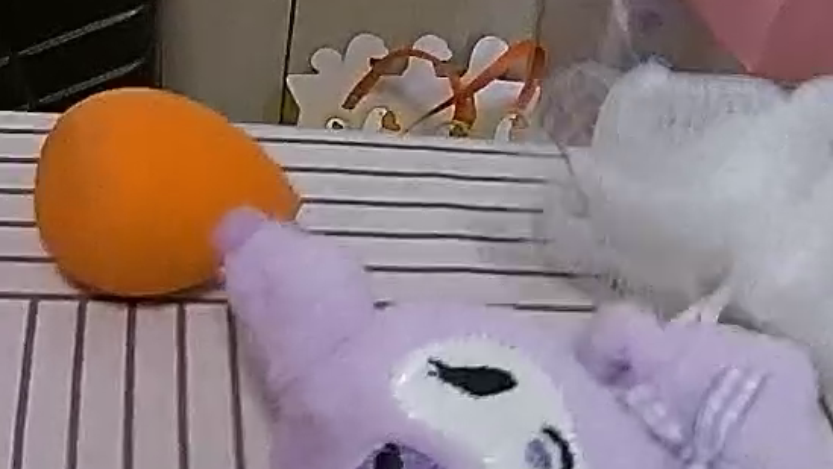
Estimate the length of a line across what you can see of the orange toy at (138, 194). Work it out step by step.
Real size ≈ 4.3 cm
Edge pixels: (54, 258), (231, 125)
Size in pixels = √((231 - 54)² + (258 - 125)²) = 221 px
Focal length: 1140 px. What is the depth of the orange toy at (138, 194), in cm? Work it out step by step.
Distance = focal length × real size / size in pixels = 1140 × 4.3 / 221 = 22.2 cm
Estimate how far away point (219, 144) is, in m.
0.214
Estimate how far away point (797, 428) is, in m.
0.179
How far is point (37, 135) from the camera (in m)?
0.254
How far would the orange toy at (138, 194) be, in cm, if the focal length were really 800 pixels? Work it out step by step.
Distance = focal length × real size / size in pixels = 800 × 4.3 / 221 = 15.6 cm
